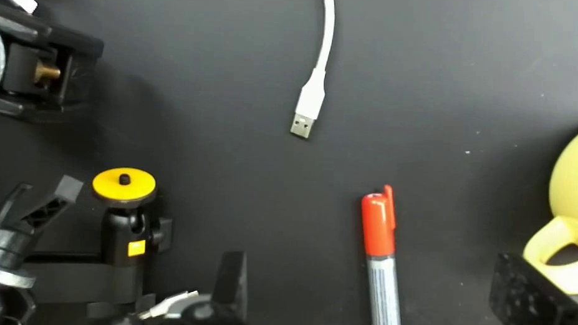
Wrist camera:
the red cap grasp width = 0.8 inches
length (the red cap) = 1.5 inches
